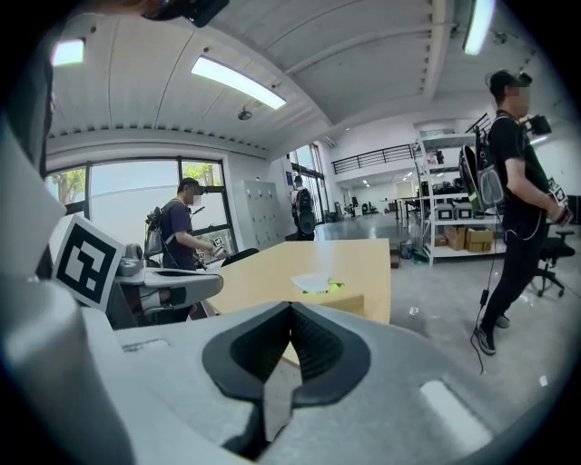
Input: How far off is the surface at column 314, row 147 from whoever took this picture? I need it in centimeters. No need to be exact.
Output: ~445 cm.
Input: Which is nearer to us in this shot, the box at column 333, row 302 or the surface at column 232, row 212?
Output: The box at column 333, row 302.
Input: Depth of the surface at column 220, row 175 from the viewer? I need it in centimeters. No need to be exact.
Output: ~255 cm.
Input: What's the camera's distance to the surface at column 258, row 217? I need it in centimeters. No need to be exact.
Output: ~249 cm.
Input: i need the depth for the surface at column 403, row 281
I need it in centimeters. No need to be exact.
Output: ~138 cm.
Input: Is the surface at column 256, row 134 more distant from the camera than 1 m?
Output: Yes.
